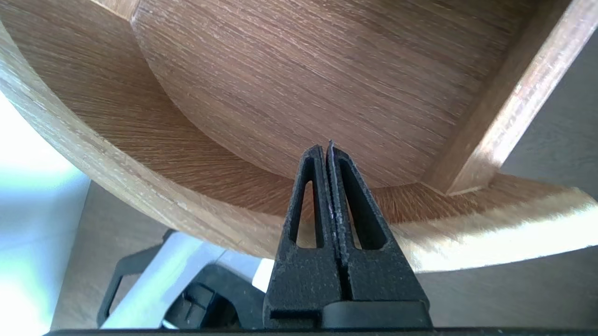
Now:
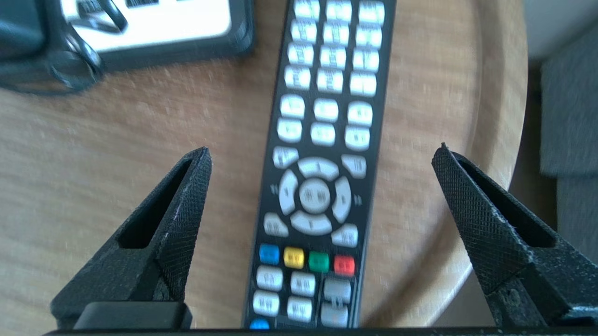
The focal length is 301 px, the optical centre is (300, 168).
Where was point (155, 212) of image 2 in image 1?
on the gripper
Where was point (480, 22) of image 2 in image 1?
out of view
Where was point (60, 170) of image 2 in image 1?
out of view
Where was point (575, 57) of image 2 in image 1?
out of view
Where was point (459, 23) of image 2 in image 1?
out of view
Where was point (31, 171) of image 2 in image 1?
out of view
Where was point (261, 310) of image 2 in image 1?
out of view
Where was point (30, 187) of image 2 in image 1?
out of view
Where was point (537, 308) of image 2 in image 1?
on the gripper
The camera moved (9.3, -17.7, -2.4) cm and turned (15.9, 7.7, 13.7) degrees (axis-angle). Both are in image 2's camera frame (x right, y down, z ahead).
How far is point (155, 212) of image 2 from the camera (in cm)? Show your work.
Same point in image 1: it moves with the camera, so can't triangulate
Estimated depth: about 8.7 cm
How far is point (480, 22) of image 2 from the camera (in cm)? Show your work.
Same point in image 1: out of view, so can't triangulate
Estimated depth: about 16.4 cm
